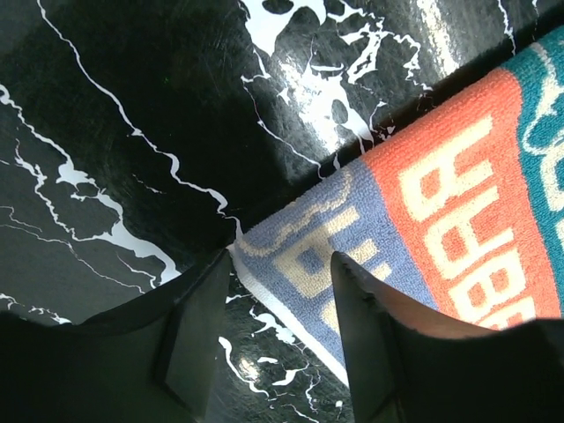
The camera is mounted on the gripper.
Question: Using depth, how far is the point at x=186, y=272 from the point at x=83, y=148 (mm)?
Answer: ~58 millimeters

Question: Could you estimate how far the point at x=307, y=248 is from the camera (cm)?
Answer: ~14.9 centimeters

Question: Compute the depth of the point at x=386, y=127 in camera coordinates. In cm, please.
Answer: ~14.0 centimeters

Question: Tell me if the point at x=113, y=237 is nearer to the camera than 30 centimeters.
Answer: Yes

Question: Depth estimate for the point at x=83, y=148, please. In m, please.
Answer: ~0.120 meters

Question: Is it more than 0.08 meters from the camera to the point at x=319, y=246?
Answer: Yes

